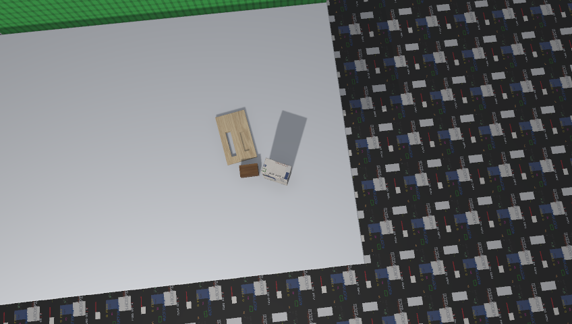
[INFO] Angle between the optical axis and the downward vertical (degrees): 10
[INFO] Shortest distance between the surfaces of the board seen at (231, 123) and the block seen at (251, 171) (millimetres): 13
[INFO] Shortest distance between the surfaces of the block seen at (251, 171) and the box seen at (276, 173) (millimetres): 14
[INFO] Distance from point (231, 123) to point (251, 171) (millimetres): 139
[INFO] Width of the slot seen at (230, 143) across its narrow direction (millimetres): 13
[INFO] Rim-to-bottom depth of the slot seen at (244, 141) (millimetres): 4
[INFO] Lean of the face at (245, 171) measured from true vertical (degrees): 90
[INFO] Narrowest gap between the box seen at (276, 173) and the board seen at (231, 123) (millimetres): 37
